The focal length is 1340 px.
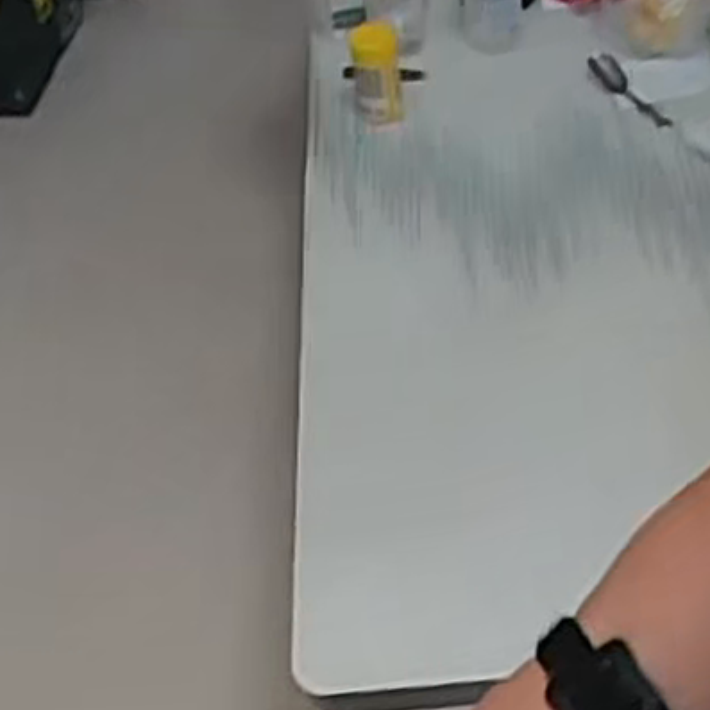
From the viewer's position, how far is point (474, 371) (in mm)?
1314

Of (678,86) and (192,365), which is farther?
(192,365)

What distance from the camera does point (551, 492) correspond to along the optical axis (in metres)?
1.319

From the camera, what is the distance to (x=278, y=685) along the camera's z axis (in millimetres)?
2058

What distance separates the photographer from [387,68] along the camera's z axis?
1.368m

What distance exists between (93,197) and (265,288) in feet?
0.885

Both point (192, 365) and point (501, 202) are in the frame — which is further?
point (192, 365)

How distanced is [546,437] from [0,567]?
945mm

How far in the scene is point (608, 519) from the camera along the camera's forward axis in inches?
52.00

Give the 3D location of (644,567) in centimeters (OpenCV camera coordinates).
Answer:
(11.2, 8.3, 51.3)

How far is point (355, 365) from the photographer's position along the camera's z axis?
1296 mm

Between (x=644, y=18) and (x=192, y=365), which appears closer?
(x=644, y=18)

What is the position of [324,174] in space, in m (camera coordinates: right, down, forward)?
(-0.030, -0.180, 1.340)

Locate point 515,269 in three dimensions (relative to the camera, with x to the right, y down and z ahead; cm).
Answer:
(15.9, -8.5, 131.6)

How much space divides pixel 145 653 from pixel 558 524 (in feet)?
2.976

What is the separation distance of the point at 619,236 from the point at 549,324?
115 millimetres

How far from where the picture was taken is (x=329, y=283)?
129.1cm

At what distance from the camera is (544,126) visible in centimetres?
134.9

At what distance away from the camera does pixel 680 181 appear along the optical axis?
133.5 centimetres

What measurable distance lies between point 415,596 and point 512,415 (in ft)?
0.659

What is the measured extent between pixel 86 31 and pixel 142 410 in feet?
1.812
